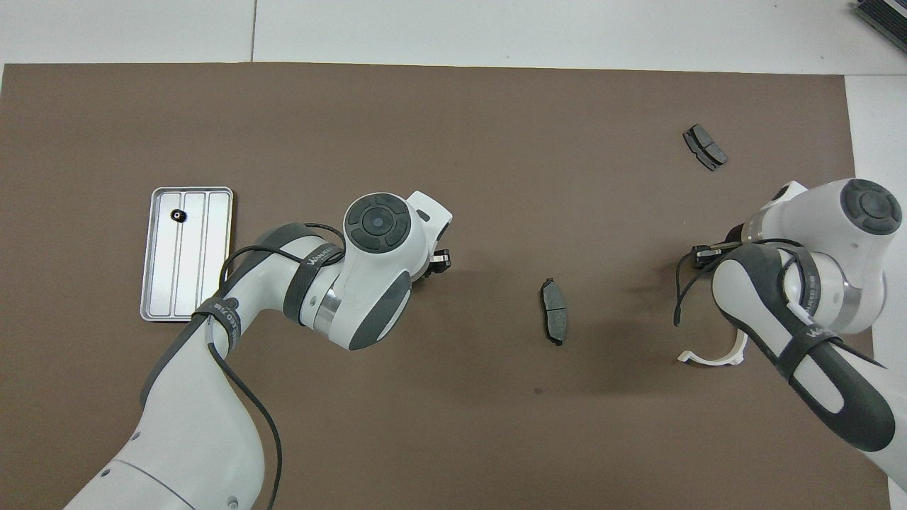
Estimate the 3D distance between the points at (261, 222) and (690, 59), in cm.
87.1
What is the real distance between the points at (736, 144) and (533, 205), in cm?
40.5
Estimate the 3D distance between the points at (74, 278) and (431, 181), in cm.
66.0
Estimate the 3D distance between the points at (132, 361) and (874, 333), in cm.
130.4
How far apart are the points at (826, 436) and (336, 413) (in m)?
0.86
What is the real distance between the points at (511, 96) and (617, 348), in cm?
50.7
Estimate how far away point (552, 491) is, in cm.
82.5
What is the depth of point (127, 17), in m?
0.94
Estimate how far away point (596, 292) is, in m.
0.87
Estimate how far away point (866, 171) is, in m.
0.90
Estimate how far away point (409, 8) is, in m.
0.95
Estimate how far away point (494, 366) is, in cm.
85.4
